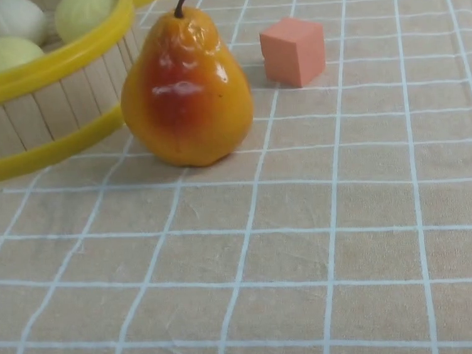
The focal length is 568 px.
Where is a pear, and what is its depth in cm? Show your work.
Pixel: (185, 93)
Opposite edges: (144, 42), (232, 151)
Size in the image = sqrt((232 - 144)**2 + (151 - 42)**2) = 140 px
Physical size ~ 8.0 cm
Depth = focal length * physical size / size in the image = 568 * 8.0 / 140 = 32.5 cm
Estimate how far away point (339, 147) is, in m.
0.350
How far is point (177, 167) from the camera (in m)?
0.362
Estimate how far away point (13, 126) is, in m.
0.361
